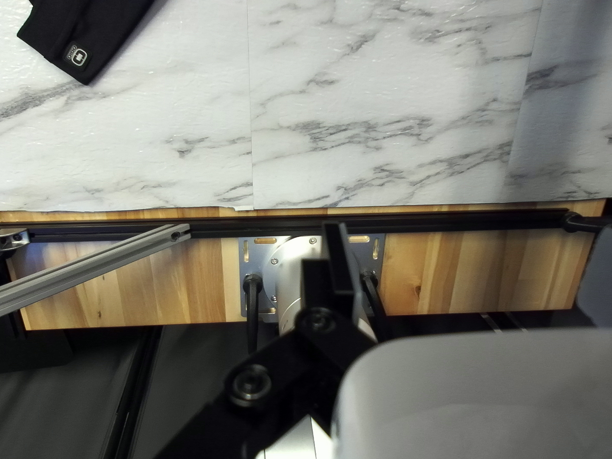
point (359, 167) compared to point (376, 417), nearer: point (376, 417)
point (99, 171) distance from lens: 50 centimeters
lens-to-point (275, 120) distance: 50 centimeters
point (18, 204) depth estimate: 50 centimeters
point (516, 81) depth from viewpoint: 51 centimeters
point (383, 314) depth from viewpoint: 56 centimeters
